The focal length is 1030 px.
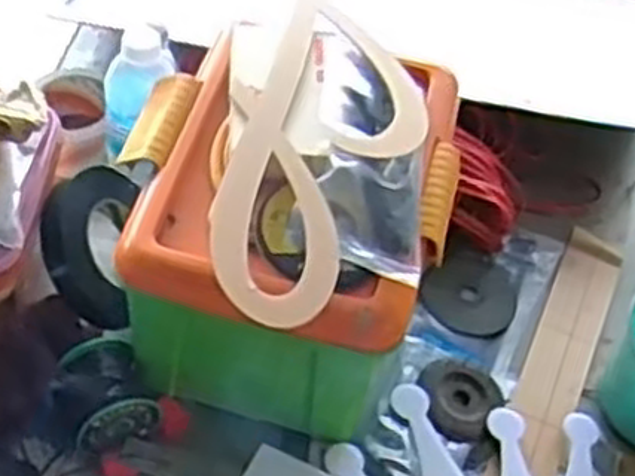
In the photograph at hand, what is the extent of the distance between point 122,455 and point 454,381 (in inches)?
11.37

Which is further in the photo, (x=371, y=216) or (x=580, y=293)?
(x=580, y=293)

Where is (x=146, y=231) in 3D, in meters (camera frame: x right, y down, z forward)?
(-0.120, -0.005, 0.718)

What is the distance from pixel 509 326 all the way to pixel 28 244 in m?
0.43

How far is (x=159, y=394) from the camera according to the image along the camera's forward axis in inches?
32.35

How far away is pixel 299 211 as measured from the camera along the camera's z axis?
2.341 ft

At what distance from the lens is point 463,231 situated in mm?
981

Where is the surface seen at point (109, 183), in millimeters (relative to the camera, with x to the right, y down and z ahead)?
(-178, -47, 872)

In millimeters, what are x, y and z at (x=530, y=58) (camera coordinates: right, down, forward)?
(223, -189, 1121)

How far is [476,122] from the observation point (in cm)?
106.2

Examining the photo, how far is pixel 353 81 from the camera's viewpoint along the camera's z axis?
0.80 m

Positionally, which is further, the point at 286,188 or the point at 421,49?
the point at 421,49

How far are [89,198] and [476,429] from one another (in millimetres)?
375

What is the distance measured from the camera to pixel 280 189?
73.4cm

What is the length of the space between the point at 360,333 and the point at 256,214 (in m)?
0.12

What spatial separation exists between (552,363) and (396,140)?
272 millimetres

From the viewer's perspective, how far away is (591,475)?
827mm

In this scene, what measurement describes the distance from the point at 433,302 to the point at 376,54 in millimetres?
241

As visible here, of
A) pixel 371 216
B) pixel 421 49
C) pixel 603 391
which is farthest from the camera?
pixel 421 49

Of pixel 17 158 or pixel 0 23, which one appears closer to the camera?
pixel 17 158

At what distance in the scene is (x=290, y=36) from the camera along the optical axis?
0.82 m

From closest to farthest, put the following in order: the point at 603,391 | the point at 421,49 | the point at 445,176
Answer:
the point at 445,176 → the point at 603,391 → the point at 421,49

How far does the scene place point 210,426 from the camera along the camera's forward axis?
0.83 metres
